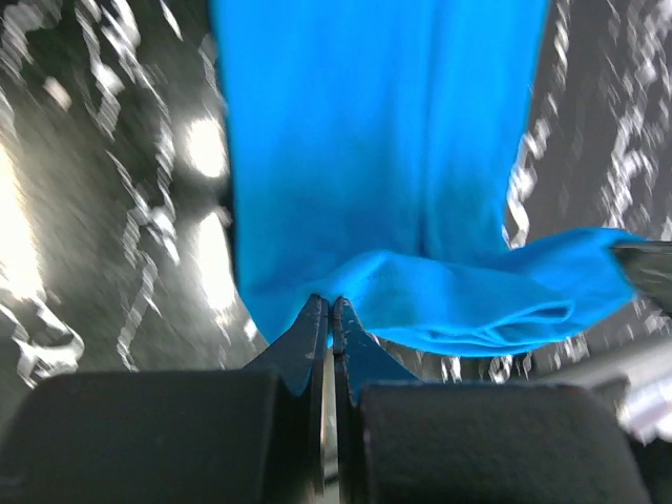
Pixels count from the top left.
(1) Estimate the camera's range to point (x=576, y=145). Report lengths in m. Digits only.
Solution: 0.330
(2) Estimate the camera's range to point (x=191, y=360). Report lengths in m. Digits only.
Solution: 0.245
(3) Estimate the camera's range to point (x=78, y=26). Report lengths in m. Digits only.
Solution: 0.171
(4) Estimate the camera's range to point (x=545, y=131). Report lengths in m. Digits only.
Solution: 0.310
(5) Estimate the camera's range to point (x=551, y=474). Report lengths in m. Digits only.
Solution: 0.029
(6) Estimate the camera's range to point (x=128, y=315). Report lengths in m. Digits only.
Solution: 0.220
